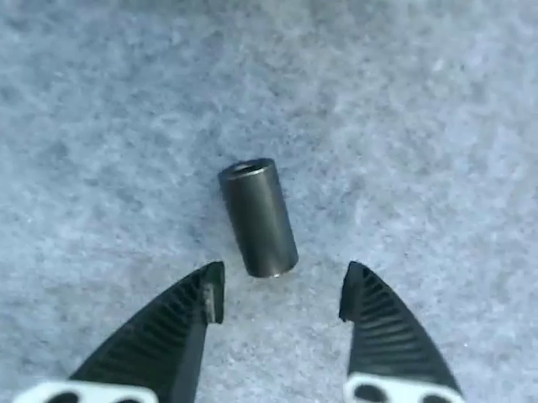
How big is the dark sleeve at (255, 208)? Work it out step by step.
True size: about 3.8 cm
Edges: (244, 161), (273, 276)
Apparent size = sqrt((273 - 244)^2 + (276 - 161)^2) = 119 px
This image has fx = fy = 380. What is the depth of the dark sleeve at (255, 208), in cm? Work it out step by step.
Distance = focal length * true size / apparent size = 380 * 3.8 / 119 = 12.1 cm
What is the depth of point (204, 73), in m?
0.11
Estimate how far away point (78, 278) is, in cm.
13.5
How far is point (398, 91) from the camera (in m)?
0.12
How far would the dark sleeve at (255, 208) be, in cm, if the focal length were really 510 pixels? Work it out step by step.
Distance = focal length * true size / apparent size = 510 * 3.8 / 119 = 16.3 cm
